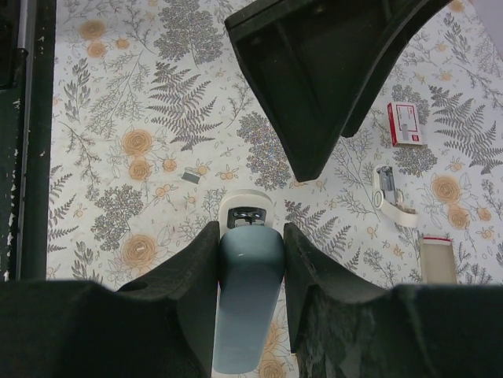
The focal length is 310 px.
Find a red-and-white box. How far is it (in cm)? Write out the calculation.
Position in the image: (402, 113)
Edges: (389, 126), (418, 122)
Apparent size = √((418 − 389)² + (126 − 122)²) = 29 px
Actual size ≈ 4.1 cm
Depth = focal length × actual size ÷ apparent size = 310 × 4.1 ÷ 29 = 43.8 cm
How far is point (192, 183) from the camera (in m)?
0.404
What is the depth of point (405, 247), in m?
0.390
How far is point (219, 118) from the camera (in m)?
0.437
